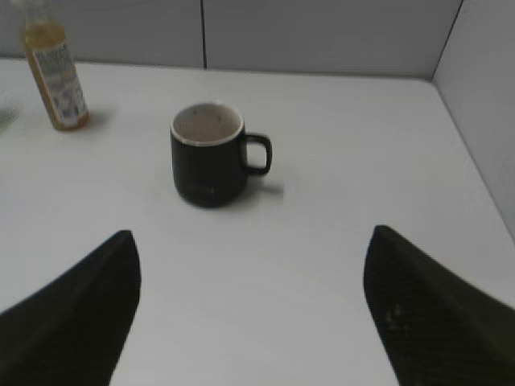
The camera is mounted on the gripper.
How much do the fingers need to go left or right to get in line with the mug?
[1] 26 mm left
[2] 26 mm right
1
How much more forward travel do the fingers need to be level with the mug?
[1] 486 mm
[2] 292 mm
2
